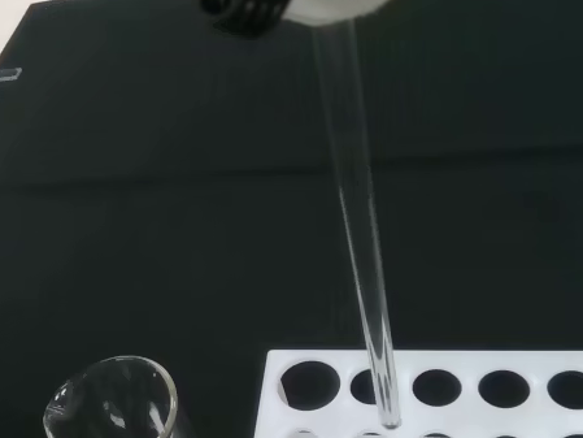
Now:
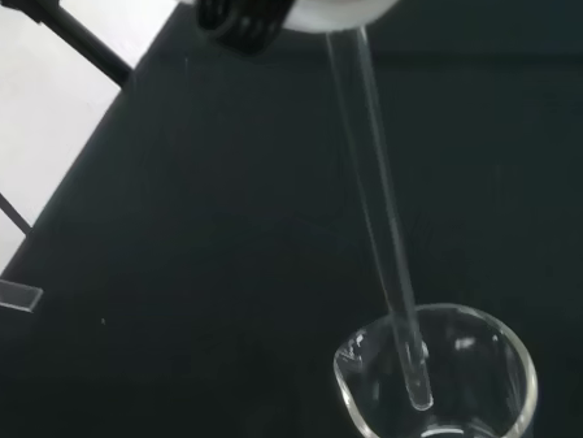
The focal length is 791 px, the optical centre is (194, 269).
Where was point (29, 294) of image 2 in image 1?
out of view
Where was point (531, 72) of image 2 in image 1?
[215, 182]
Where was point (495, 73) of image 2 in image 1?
[190, 186]
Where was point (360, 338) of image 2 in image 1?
[64, 391]
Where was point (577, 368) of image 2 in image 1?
[250, 397]
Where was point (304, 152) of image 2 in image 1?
[50, 262]
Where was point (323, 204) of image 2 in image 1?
[66, 302]
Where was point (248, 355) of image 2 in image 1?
[7, 434]
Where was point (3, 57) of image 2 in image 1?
out of view
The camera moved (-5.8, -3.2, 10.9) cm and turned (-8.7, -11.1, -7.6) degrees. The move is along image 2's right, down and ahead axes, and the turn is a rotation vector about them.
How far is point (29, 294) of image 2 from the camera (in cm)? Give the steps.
In image 1: out of view, so can't triangulate
Depth by eye ~ 52.9 cm
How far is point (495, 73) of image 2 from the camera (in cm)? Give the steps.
In image 1: (190, 186)
Lens distortion: small
Corrected for the turn = (190, 186) rotated by (8.7, 11.1, 7.6) degrees = (367, 69)
Shift in x = 367 - 495 = -128 px
Pixels from centre = 367 - 194 = 173 px
Depth = (focal length * move right - pixels from centre * move ahead) / shift = (791 * (-5.8) - 173 * 10.9) / (-128) = (-4587.8 - 1885.7) / (-128) = -6473.5 / (-128) = 50.6 cm
